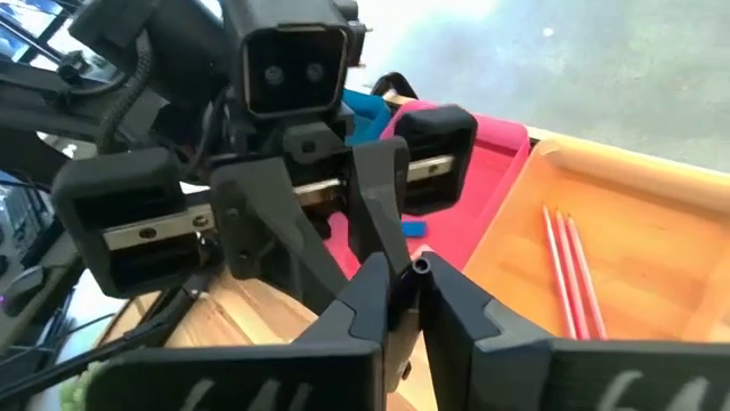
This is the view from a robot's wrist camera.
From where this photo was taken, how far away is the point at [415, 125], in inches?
6.6
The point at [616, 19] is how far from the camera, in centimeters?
147.2
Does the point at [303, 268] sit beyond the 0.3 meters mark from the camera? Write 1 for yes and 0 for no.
0
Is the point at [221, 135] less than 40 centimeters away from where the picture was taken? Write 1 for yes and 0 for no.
1
